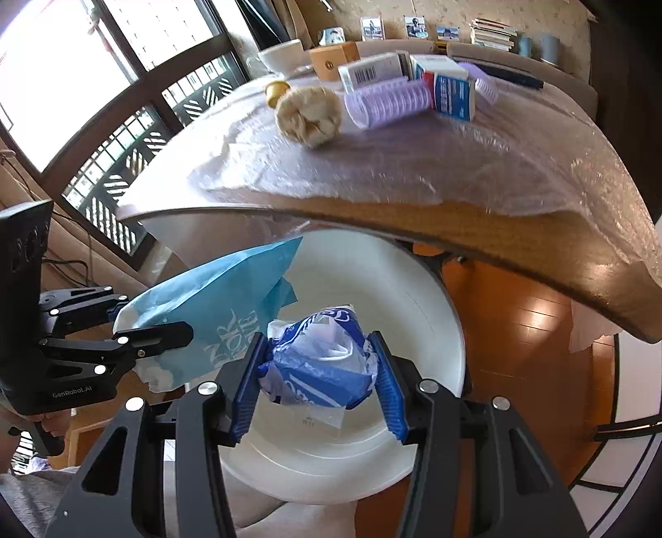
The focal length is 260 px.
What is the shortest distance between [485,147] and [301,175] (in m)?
0.147

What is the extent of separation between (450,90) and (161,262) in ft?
3.606

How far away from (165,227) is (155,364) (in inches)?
16.07

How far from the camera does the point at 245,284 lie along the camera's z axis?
174 millimetres

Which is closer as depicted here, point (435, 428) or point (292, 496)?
point (435, 428)

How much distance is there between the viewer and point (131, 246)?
1.028 m

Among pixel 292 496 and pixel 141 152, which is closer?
pixel 292 496

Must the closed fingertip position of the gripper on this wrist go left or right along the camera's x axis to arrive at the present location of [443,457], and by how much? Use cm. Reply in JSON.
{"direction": "right", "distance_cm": 3.0}

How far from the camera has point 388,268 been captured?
9.74 inches

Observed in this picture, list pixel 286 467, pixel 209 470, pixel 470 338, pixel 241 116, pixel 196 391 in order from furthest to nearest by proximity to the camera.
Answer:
1. pixel 470 338
2. pixel 241 116
3. pixel 286 467
4. pixel 196 391
5. pixel 209 470

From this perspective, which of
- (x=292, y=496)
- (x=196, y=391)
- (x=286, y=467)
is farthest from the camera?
(x=286, y=467)

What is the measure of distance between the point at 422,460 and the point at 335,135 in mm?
230

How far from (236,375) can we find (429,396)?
0.225 feet

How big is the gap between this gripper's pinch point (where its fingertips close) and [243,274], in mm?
80

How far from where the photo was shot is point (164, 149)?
1.180 feet

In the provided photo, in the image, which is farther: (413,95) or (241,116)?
(241,116)

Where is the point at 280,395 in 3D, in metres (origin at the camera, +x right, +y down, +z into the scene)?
(-0.016, 0.047, 0.095)

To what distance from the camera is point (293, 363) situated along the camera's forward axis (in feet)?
0.309

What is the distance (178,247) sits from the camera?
1.593 feet

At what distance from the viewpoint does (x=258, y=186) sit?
0.626ft

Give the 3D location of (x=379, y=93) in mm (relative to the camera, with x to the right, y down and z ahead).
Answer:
(48, -153, 166)

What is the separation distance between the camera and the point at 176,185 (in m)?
0.248

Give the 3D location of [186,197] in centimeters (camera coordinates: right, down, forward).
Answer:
(-13.6, -8.2, 22.3)

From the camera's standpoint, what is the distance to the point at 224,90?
1216 millimetres

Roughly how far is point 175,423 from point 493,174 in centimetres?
21.4

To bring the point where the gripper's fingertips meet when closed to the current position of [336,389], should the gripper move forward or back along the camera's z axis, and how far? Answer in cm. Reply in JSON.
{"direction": "back", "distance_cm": 4.0}

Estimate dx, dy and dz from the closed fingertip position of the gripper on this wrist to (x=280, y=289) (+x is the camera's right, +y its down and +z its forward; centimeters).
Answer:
(-3.2, -2.8, 6.6)
